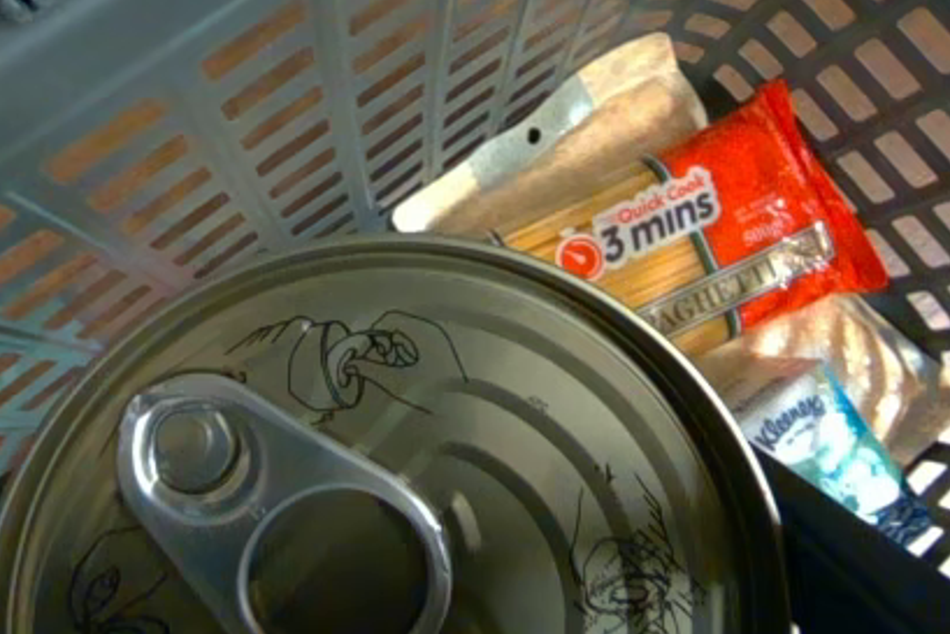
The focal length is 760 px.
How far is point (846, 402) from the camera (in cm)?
28.8
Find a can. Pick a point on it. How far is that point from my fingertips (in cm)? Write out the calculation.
Where the fingertips would meet: pixel (400, 486), depth ≈ 9.5 cm
Can: pixel (491, 395), depth ≈ 7.5 cm
Ahead = object depth − fingertip depth = 7.5 − 9.5 = -2.0 cm
Right of the fingertips ≈ 0.9 cm
Down from the fingertips ≈ -1.6 cm
Total distance = √(ahead² + right² + down²) = √((-2.0)² + 0.9² + (-1.6)²) = 2.7 cm
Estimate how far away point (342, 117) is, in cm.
22.0
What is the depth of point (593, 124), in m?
0.354
